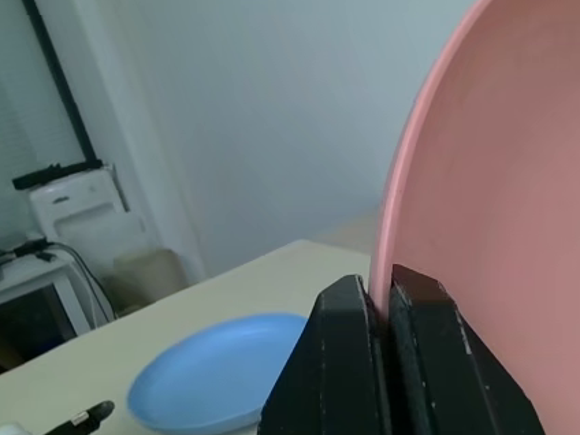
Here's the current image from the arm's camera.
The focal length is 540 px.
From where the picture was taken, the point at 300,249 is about 85.0 centimetres away.
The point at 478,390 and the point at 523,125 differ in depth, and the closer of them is the point at 478,390.
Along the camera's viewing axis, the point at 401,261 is 9.9 centimetres out.
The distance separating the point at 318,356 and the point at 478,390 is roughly 2.0 centimetres.
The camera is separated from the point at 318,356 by 6.8 centimetres.
